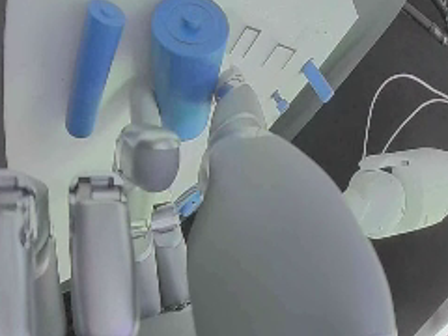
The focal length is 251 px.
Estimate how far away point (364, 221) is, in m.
0.332
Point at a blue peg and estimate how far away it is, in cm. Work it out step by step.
Location: (94, 70)
Edge pixels: (81, 136), (108, 2)
Apparent size = sqrt((108 - 81)^2 + (136 - 2)^2) = 137 px
True size: about 5.1 cm
Distance = focal length * true size / apparent size = 251 * 5.1 / 137 = 9.3 cm
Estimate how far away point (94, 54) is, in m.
0.084
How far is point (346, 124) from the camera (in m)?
0.678
